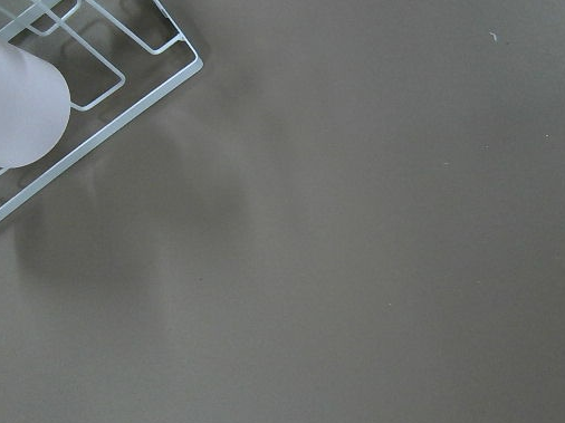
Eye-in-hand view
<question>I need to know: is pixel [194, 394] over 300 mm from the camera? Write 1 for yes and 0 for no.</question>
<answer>1</answer>
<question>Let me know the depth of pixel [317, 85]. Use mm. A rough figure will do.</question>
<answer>402</answer>
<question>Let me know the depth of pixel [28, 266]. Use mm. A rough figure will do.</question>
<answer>415</answer>
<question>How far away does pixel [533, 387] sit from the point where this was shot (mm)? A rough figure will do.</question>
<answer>349</answer>
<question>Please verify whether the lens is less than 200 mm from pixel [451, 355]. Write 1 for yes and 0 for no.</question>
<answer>0</answer>
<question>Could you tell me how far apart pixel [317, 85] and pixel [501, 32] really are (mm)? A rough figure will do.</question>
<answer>145</answer>
